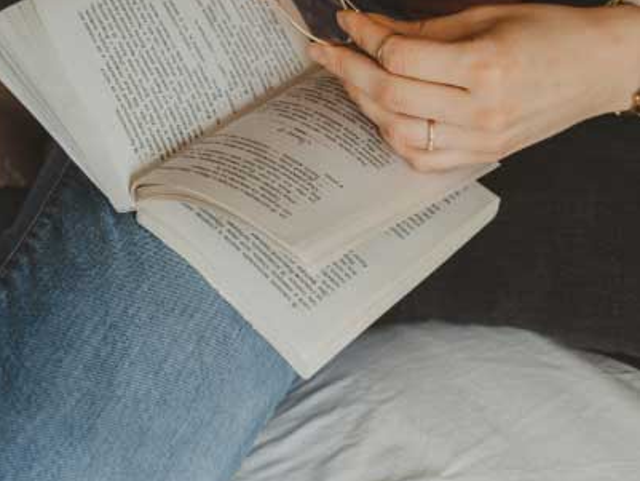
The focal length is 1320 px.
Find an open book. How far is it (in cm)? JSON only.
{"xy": [233, 147], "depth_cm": 63.9}
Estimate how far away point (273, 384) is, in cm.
71.4
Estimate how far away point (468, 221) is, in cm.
66.2
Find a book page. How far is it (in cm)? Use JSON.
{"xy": [327, 290], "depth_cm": 62.0}
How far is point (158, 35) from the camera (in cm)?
67.6
